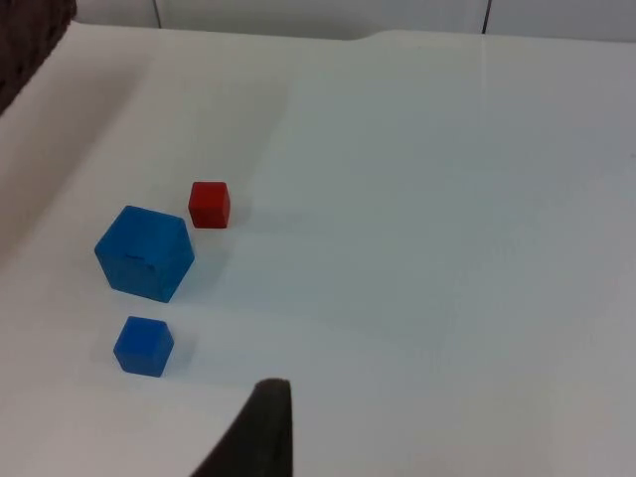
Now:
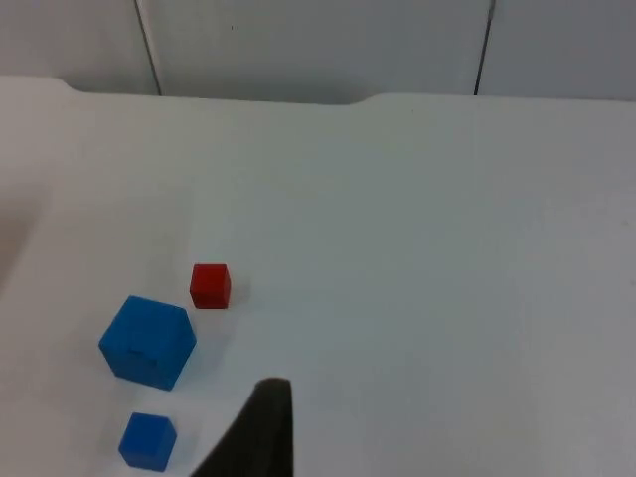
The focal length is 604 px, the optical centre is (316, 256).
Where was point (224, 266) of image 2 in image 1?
[223, 185]
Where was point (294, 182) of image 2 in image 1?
[296, 112]
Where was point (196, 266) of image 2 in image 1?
[195, 184]
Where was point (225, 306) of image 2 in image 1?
[224, 226]
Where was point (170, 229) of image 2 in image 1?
[169, 153]
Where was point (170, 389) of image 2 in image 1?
[167, 300]
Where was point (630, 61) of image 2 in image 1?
out of view
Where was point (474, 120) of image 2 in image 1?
[481, 58]
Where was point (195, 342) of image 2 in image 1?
[193, 258]
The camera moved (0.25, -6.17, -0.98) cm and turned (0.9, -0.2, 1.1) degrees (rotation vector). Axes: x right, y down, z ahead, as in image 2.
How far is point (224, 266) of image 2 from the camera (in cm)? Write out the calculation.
In image 1: (223, 185)
Lens distortion: small
With the camera's turn undone = (223, 185) rotated by (-0.9, 0.2, -1.1) degrees = (224, 196)
Shift in y = 196 − 266 = -70 px
Pixels from centre = 196 − 256 = -60 px
Depth = (focal length × move down − pixels from centre × move ahead) / shift = (604 × (-6.17) − (-60) × (-0.98)) / (-70) = (-3726.68 − 58.8) / (-70) = -3785.48 / (-70) = 54.1 cm
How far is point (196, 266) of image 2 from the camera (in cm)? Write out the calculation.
In image 1: (195, 184)
Lens distortion: small
With the camera's turn undone = (195, 184) rotated by (-0.9, 0.2, -1.1) degrees = (196, 196)
Shift in y = 196 − 266 = -70 px
Pixels from centre = 196 − 256 = -60 px
Depth = (focal length × move down − pixels from centre × move ahead) / shift = (604 × (-6.17) − (-60) × (-0.98)) / (-70) = (-3726.68 − 58.8) / (-70) = -3785.48 / (-70) = 54.1 cm
